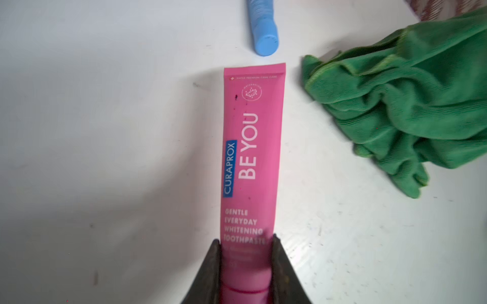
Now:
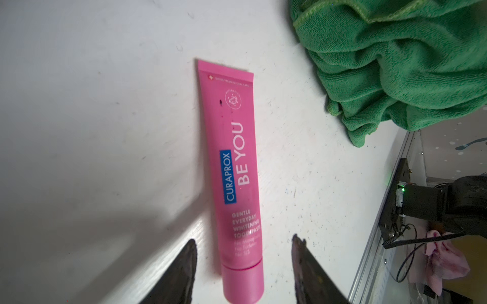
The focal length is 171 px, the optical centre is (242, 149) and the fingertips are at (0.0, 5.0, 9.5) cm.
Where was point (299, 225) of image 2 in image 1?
[330, 271]
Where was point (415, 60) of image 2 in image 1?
[413, 96]
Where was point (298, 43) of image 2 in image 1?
[314, 101]
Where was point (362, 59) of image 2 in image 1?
[369, 101]
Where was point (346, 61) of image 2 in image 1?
[355, 106]
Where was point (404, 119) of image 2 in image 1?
[437, 156]
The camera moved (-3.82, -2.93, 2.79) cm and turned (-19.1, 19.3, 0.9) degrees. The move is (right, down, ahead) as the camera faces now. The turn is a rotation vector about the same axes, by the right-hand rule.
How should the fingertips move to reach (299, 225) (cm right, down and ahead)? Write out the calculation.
In image 1: (330, 271)
Lens distortion: small
Without the rotation = (330, 271) rotated by (19.1, -19.3, -0.9) degrees = (259, 192)
Disparity in x = 259 - 299 = -40 px
Pixels from centre = 259 - 242 = 17 px
Depth = (focal length * move right - pixels from centre * move ahead) / disparity = (171 * (-3.82) - 17 * 2.79) / (-40) = (-653.22 - 47.43) / (-40) = -700.65 / (-40) = 17.5 cm
Right of the camera ~ 5.8 cm
Down from the camera ~ 7.3 cm
Offset = (right, down, depth) - fingertips = (5.8, 7.3, 17.5) - (0.0, 5.0, 9.5) = (5.8, 2.3, 8.0) cm
Between the fingers? no
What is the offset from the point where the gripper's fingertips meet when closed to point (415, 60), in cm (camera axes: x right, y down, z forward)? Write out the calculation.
In image 1: (413, 96)
Lens distortion: small
Without the rotation = (413, 96) rotated by (19.1, -19.3, -0.9) degrees = (339, 44)
Disparity in x = 339 - 415 = -76 px
Pixels from centre = 339 - 242 = 97 px
Depth = (focal length * move right - pixels from centre * move ahead) / disparity = (171 * (-3.82) - 97 * 2.79) / (-76) = (-653.22 - 270.63) / (-76) = -923.85 / (-76) = 12.2 cm
Right of the camera ~ 12.4 cm
Down from the camera ~ -6.0 cm
Offset = (right, down, depth) - fingertips = (12.4, -6.0, 12.2) - (0.0, 5.0, 9.5) = (12.4, -11.0, 2.7) cm
Between the fingers? no
